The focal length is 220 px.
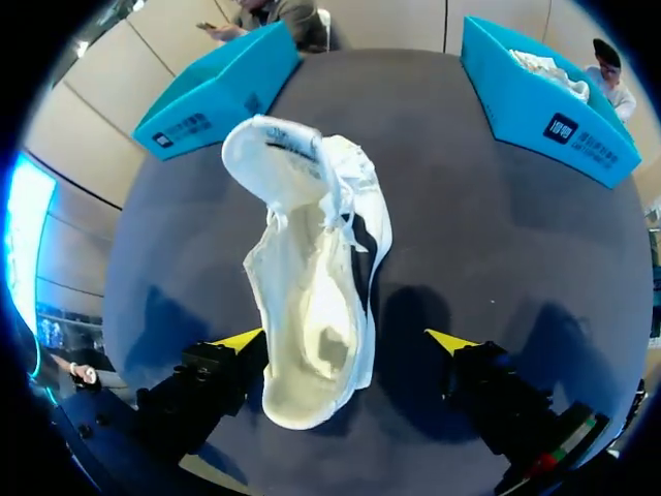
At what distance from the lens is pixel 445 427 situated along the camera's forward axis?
0.17 meters

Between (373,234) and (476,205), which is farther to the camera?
(476,205)

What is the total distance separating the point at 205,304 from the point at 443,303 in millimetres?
316

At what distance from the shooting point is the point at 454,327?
0.20 m

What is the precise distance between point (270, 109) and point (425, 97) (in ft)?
0.96

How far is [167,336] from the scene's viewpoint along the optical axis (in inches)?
10.58

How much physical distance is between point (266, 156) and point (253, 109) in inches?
12.12

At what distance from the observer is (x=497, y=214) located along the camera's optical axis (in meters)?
0.22

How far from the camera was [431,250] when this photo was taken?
228 mm

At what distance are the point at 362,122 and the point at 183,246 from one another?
36.0 cm

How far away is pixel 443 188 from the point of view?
241mm

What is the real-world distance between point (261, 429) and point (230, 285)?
0.21 m

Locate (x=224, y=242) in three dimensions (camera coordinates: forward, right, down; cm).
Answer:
(28.2, -17.6, -1.8)

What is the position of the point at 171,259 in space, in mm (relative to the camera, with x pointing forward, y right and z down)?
(302, -313, 10)

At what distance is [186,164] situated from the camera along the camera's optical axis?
1.188 ft

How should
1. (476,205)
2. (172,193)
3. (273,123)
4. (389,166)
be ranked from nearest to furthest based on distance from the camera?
(273,123), (476,205), (389,166), (172,193)

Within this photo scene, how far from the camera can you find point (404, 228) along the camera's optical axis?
23.9 centimetres

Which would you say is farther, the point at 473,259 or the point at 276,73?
the point at 276,73

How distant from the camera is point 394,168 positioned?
0.851 ft

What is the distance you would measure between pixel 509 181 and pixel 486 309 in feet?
0.59

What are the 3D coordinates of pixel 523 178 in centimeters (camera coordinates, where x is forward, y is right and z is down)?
(22.2, 25.7, -11.0)

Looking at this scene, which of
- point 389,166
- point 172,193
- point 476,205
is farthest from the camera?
point 172,193

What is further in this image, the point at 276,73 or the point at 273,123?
the point at 276,73
